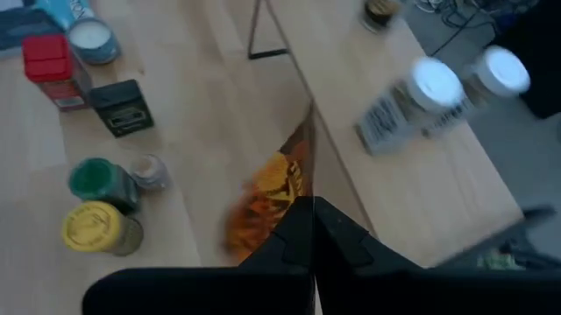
Should the camera swing right or left to bring the dark box at pixel (119, 105) toward the centre of the view?
left

Would swinging the camera right bring the small jar at pixel (98, 230) closer to the middle of the image?
no

